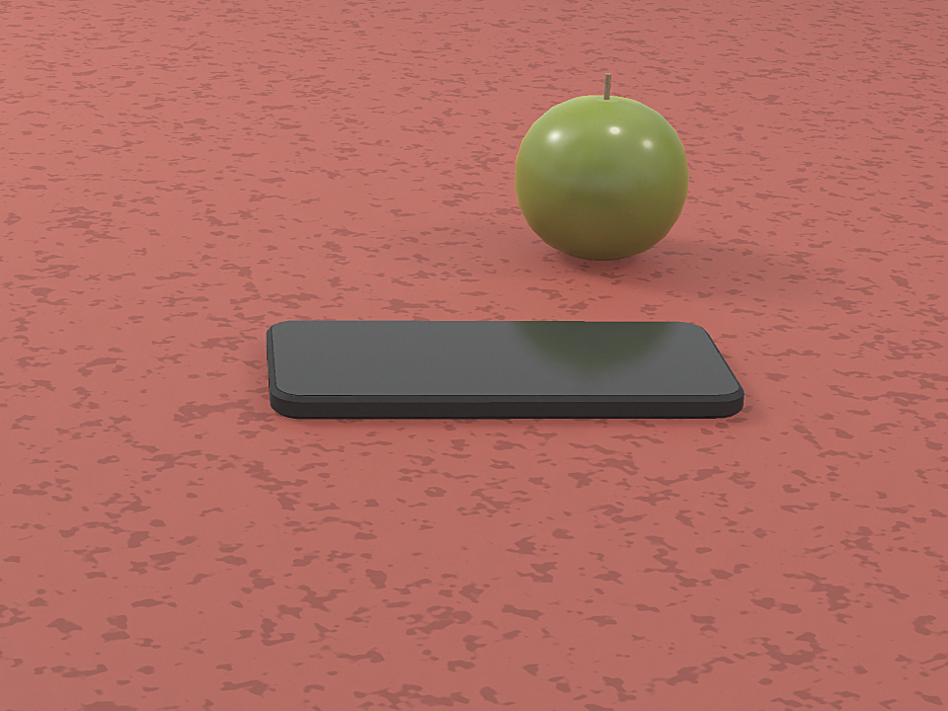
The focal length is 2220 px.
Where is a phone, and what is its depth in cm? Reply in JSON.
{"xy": [498, 370], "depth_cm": 74.1}
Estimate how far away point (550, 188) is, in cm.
85.7
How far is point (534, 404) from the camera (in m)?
0.721
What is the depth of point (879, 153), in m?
1.064
